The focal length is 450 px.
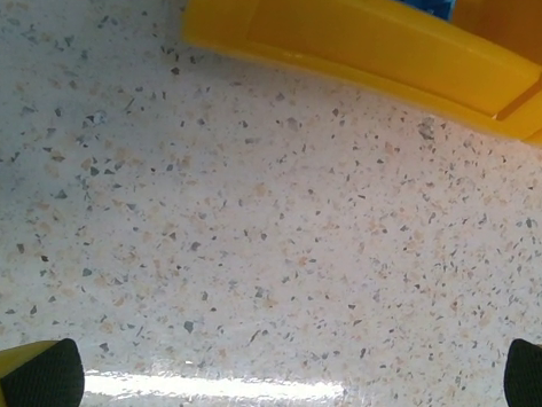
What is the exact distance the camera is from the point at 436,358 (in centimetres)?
19.4

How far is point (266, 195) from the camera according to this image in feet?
0.517

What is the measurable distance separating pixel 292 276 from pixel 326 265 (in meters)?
0.014

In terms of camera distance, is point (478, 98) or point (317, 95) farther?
point (317, 95)

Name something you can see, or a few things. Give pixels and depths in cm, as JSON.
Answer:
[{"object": "speckled tabletop", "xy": [265, 226], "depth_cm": 15.9}]

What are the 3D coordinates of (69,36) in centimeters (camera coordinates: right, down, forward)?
(-5.9, -4.9, 13.1)

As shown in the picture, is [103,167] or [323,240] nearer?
[103,167]

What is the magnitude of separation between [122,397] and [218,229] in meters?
0.066

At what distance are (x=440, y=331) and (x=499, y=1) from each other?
0.135 m

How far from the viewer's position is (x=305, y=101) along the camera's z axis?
0.156 meters

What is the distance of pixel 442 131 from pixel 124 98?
120 mm

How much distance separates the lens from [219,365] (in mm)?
163

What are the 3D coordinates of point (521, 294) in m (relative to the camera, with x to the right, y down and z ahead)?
(0.118, 0.043, 0.204)

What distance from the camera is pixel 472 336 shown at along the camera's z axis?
0.199m

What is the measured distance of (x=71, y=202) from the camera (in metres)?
0.139

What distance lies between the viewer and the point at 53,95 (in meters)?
0.132

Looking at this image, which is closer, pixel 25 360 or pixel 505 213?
pixel 25 360

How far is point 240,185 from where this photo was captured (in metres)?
0.154
